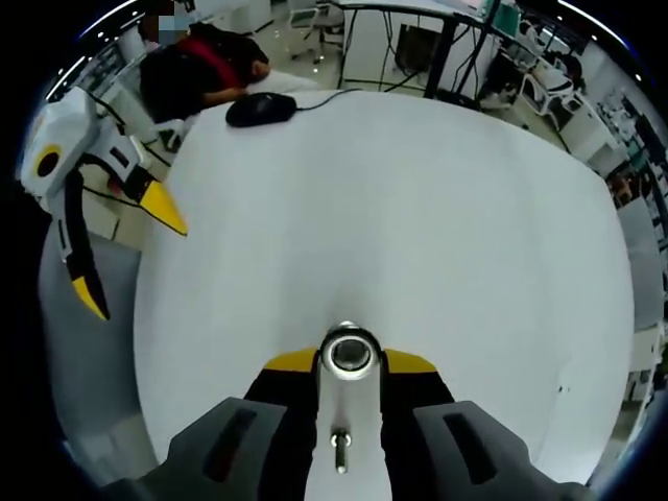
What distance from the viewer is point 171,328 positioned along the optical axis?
0.179 metres

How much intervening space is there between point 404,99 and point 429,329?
12.90 inches

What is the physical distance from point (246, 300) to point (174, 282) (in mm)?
98

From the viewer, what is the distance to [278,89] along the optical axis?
655mm

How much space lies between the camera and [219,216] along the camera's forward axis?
8.52 inches

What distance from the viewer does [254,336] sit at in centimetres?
18.1

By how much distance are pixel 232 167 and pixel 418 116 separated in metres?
0.267

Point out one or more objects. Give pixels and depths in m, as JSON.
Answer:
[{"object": "black mouse", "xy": [262, 105], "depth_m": 0.237}, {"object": "silver washer", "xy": [350, 353], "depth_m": 0.126}]

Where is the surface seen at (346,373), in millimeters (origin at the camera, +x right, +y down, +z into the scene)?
(3, 71, 119)

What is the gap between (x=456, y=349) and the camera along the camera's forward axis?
0.581 ft

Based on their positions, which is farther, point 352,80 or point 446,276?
point 352,80

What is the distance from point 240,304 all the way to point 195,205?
5.44 inches

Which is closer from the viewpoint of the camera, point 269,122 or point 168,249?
point 168,249

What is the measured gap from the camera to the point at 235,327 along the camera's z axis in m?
0.183

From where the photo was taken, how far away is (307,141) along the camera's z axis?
247 millimetres

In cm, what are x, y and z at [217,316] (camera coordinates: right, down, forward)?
(-12.1, 6.0, 18.5)

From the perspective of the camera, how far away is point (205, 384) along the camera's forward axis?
163 mm

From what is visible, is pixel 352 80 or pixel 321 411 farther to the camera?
pixel 352 80
